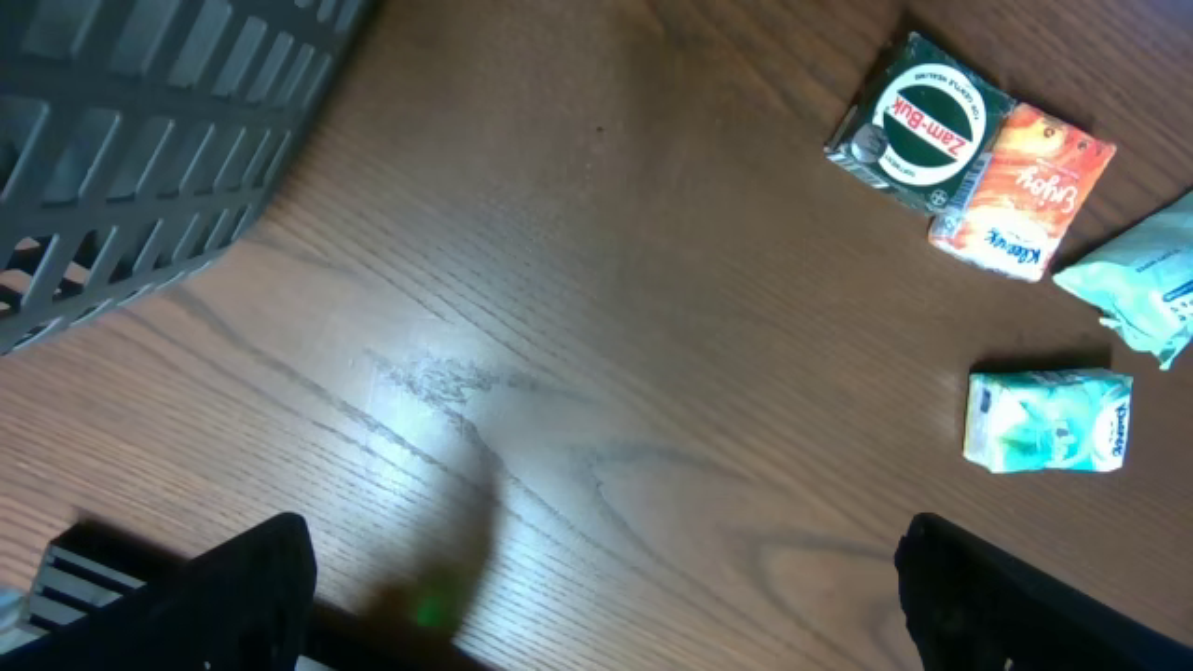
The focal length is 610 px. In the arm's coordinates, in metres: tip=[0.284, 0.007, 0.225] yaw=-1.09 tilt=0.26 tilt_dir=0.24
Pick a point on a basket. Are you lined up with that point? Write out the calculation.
Basket: at (129, 168)
Going straight down, the gripper lands at: (572, 310)
Error right in the image: about -0.130 m
Error up in the image: about 0.064 m
Image right, in the arm's axes = (cos(yaw), sin(yaw)) = (cos(-1.09), sin(-1.09)) = (0.462, -0.887)
Image up, in the arm's axes = (-sin(yaw), cos(yaw)) = (0.887, 0.462)
Move = error right * image right + error up * image up = -0.130 * (0.462, -0.887) + 0.064 * (0.887, 0.462) = (-0.003, 0.145) m
Target = tip + move = (0.284, 0.007) + (-0.003, 0.145) = (0.281, 0.152) m
Distance to move = sqrt((-0.003)^2 + 0.145^2) = 0.145 m
Lined up (within 0.02 m)? 0.145 >= 0.02, so no
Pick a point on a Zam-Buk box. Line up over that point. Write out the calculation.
Zam-Buk box: at (925, 129)
Going straight down, the gripper lands at: (572, 310)
Error right in the image: about 0.169 m
Error up in the image: about 0.093 m
Image right, in the arm's axes = (cos(yaw), sin(yaw)) = (cos(-1.09), sin(-1.09)) = (0.462, -0.887)
Image up, in the arm's axes = (-sin(yaw), cos(yaw)) = (0.887, 0.462)
Move = error right * image right + error up * image up = 0.169 * (0.462, -0.887) + 0.093 * (0.887, 0.462) = (0.161, -0.107) m
Target = tip + move = (0.284, 0.007) + (0.161, -0.107) = (0.445, -0.100) m
Distance to move = sqrt(0.161^2 + (-0.107)^2) = 0.193 m
Lined up before the move (within 0.02 m)? 0.193 >= 0.02, so no
